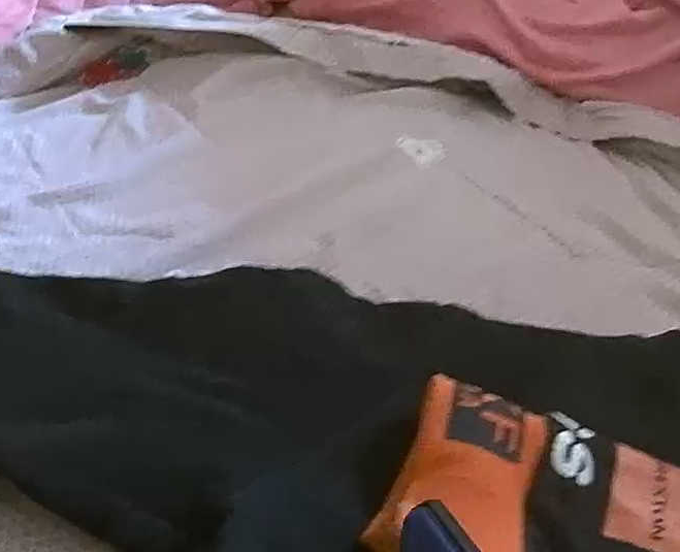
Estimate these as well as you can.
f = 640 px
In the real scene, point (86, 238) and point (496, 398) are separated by 0.22 m, point to point.
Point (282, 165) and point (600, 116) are 0.28 m apart.
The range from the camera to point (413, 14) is 0.55 m.
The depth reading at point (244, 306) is 0.27 m.
